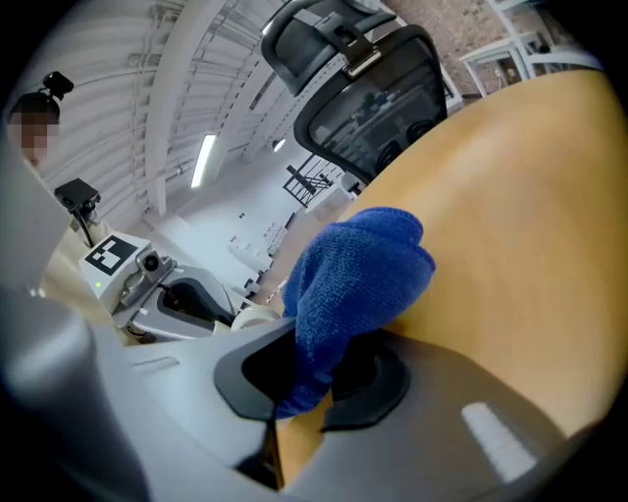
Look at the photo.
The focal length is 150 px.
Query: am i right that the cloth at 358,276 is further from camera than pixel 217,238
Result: No
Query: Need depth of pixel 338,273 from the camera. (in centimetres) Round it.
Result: About 8 cm
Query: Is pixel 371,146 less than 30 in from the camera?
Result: Yes
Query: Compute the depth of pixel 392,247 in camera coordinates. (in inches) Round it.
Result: About 3 in
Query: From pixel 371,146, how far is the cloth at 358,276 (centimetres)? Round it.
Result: About 51 cm
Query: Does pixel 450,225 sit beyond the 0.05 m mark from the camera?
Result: Yes
